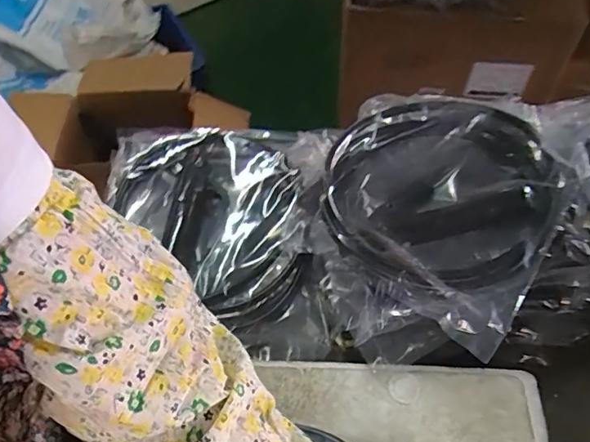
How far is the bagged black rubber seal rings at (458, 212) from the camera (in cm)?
48.3
